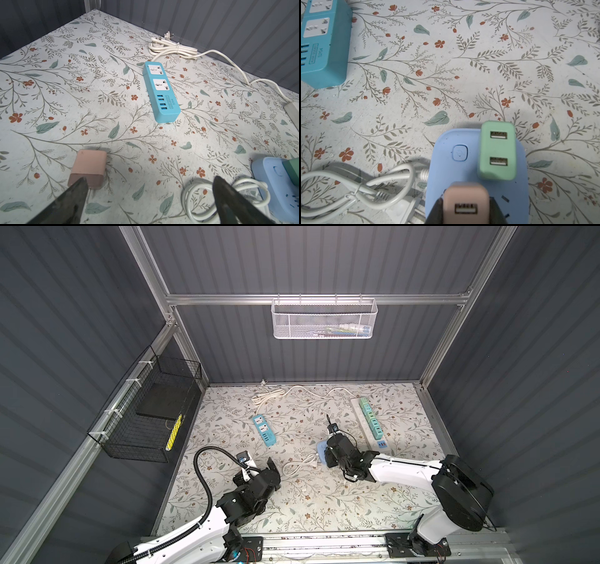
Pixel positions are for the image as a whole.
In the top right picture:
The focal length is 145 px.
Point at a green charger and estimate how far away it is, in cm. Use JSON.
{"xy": [497, 150], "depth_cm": 10.4}
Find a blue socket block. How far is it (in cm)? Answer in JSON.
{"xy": [444, 170], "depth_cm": 14.5}
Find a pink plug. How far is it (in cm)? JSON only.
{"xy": [465, 213], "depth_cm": 8.0}
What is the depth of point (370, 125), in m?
0.195
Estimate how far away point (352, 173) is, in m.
0.176
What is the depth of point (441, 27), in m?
0.251
